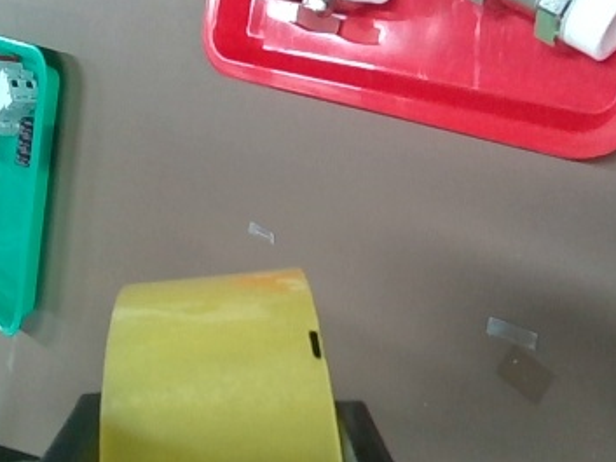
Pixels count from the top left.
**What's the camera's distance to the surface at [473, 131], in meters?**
0.398 meters

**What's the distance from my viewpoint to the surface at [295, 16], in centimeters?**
46.2 centimeters

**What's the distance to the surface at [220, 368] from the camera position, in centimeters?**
14.6 centimeters

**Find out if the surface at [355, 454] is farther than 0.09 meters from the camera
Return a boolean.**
true

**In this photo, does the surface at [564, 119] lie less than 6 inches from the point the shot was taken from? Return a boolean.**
false

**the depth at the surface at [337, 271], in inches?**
19.6 inches

